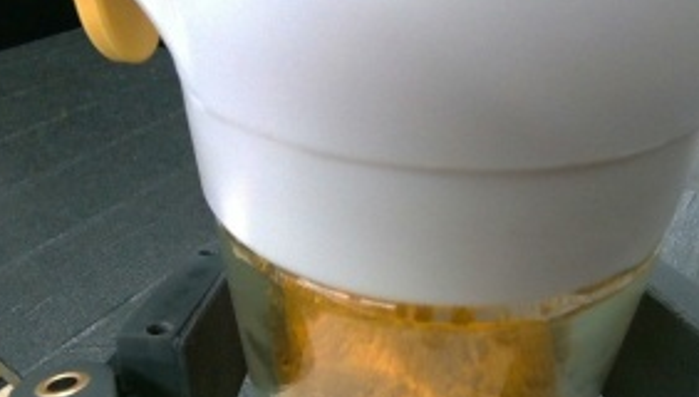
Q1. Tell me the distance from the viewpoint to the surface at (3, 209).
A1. 253 millimetres

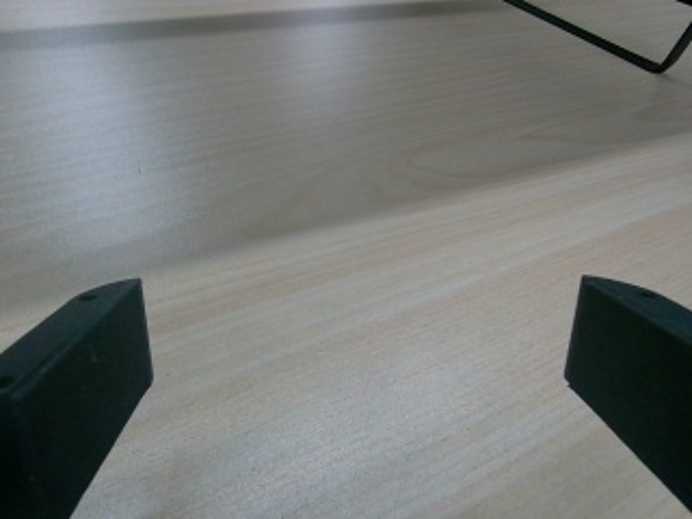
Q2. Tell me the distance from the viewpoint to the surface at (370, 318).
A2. 156 millimetres

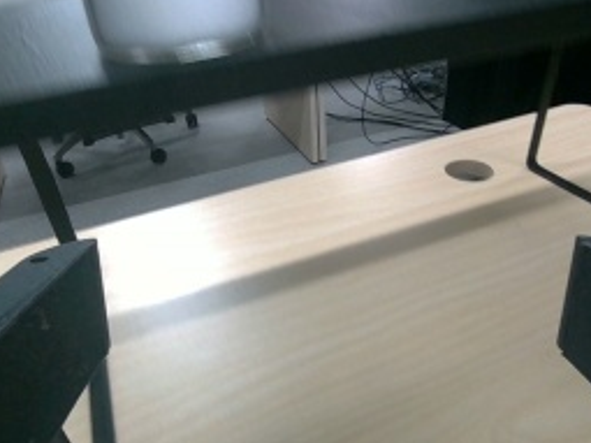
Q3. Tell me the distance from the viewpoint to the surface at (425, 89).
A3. 2416 millimetres

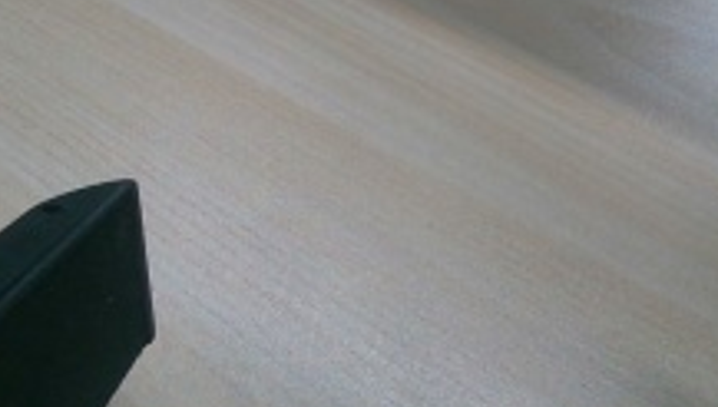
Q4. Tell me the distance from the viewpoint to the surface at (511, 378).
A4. 125 millimetres

